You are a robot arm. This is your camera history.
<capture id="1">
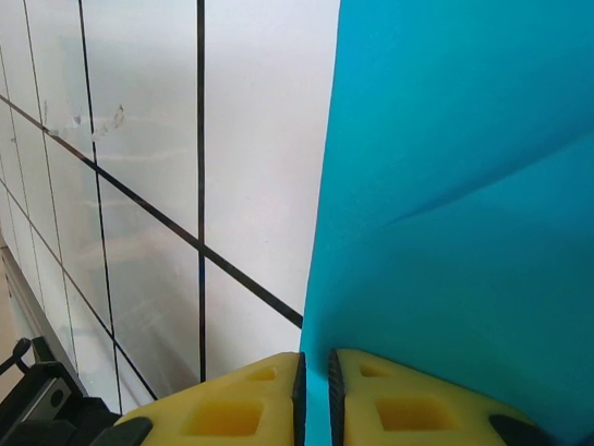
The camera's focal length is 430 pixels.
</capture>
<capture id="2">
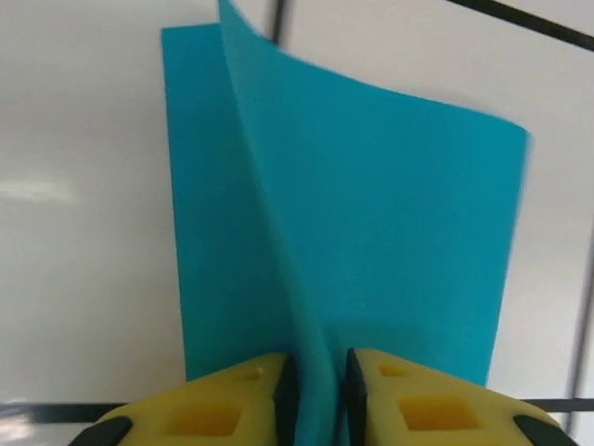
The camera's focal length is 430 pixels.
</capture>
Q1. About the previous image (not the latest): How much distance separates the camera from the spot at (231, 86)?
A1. about 10.9 cm

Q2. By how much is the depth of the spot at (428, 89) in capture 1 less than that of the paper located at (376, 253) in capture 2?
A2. 3.4 cm

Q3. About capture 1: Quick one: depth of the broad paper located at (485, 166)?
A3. about 6.1 cm

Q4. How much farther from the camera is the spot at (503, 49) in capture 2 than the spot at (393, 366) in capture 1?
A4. 2.4 cm

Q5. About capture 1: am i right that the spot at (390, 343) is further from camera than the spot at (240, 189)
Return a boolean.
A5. false

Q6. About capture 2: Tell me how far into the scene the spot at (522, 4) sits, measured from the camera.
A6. about 10.4 cm

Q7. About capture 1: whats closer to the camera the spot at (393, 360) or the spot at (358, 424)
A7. the spot at (358, 424)

